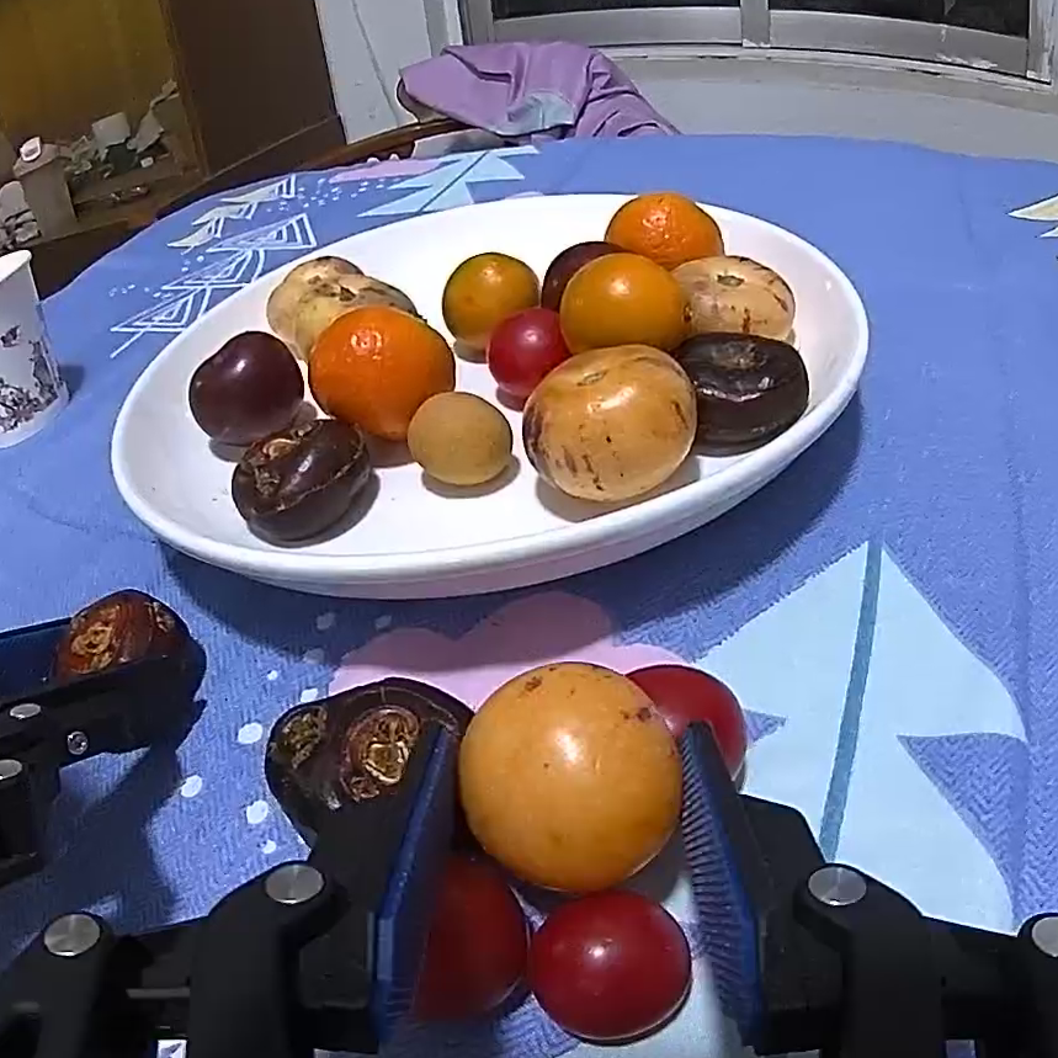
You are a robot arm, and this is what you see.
> How broad is the yellow-orange round fruit @ (567, 758), in cm? Leave out the unit.
3.4
> depth of the small red tomato @ (609, 958)
I need it in cm. Leave out the unit.
10.6
> Let me check the distance from the yellow-orange round fruit @ (567, 758) to the small red tomato @ (609, 958). I need it in cm. Leave out the unit.
3.4
> What's the depth of the white round plate in this frame, in cm? Leave out the unit.
15.3
> Can you tell how far the yellow-orange round fruit @ (567, 758) is from the camera, in cm? Leave out the unit.
10.8
